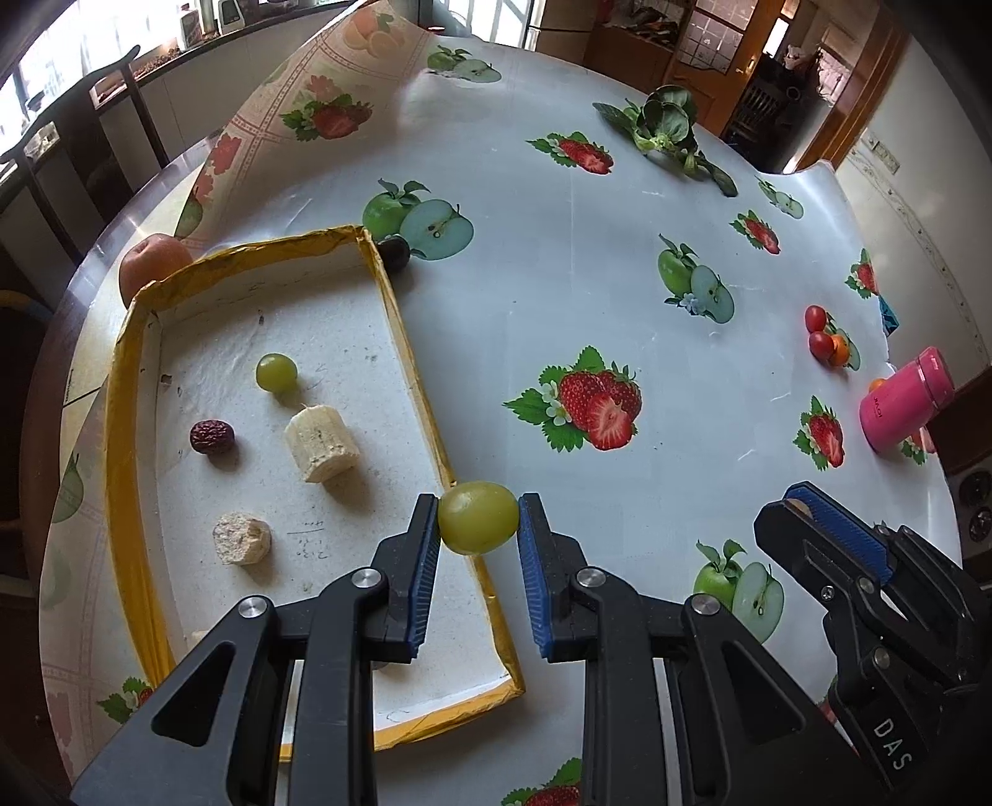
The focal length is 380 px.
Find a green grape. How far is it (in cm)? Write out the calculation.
Location: (477, 513)
Edge pixels: (478, 481), (478, 553)
Apparent size = 553 - 481 = 72 px
Physical size ≈ 2.2 cm
Depth = focal length × physical size / apparent size = 380 × 2.2 / 72 = 11.6 cm
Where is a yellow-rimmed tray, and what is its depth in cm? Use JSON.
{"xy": [311, 297], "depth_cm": 24.5}
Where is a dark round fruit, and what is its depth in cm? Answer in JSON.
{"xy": [211, 438], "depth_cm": 18.4}
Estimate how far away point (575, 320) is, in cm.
26.7
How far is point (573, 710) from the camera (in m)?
0.157
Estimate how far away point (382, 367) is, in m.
0.230
